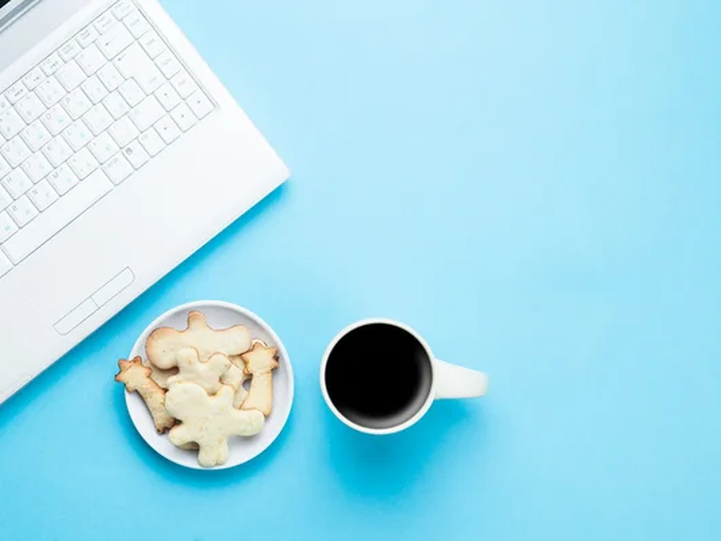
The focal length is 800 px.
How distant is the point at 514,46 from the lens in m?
0.89

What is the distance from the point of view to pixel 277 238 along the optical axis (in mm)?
863

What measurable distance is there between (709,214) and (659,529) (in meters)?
0.35

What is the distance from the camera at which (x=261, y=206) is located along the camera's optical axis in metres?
0.86

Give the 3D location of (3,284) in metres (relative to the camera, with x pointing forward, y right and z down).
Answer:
(0.79, -0.35, 0.01)

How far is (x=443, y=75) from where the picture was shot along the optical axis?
34.9 inches

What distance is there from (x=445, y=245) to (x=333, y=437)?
0.79ft

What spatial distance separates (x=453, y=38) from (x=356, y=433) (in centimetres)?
45

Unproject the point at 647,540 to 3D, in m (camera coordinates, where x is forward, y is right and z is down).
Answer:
(0.87, 0.31, 0.29)

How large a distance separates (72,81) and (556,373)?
591 millimetres

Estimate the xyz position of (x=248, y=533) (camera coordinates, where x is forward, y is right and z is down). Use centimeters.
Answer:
(85, -12, 28)

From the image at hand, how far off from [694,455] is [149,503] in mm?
594

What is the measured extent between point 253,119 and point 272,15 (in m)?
0.12

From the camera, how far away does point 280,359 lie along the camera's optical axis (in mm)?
830

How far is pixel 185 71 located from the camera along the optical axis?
2.61 ft

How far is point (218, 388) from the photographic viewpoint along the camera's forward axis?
0.81m

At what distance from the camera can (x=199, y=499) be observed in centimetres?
85

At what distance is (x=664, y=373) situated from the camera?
0.88 m
